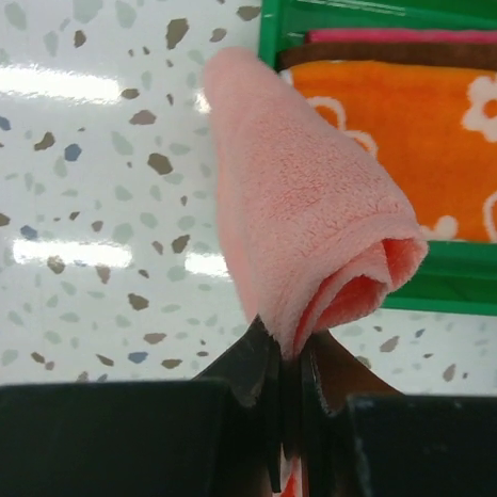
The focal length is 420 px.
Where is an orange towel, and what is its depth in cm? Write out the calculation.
Location: (493, 154)
Opposite edges: (436, 239), (450, 68)
Size in pixels = √((450 − 436)² + (239 − 68)²) = 172 px
True size ≈ 12.5 cm
Distance = focal length × true size / size in pixels = 420 × 12.5 / 172 = 30.5 cm
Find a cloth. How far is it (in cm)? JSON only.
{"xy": [320, 35], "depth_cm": 30.4}
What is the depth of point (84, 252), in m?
0.366
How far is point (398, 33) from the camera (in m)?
0.313
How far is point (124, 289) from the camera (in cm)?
37.9
